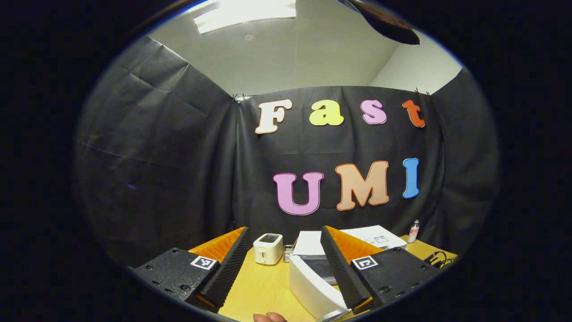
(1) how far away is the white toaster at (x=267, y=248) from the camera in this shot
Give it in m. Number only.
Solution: 0.541
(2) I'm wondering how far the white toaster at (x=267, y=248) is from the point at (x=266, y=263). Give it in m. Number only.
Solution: 0.100
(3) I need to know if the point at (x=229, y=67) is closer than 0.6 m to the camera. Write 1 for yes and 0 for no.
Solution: 0
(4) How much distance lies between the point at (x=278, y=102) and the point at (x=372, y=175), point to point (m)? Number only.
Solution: 0.858
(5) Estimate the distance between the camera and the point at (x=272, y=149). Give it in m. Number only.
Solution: 0.884
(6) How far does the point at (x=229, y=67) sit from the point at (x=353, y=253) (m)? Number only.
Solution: 2.423
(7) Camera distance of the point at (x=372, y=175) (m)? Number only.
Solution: 0.703
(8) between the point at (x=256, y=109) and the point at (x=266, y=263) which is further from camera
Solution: point at (x=256, y=109)
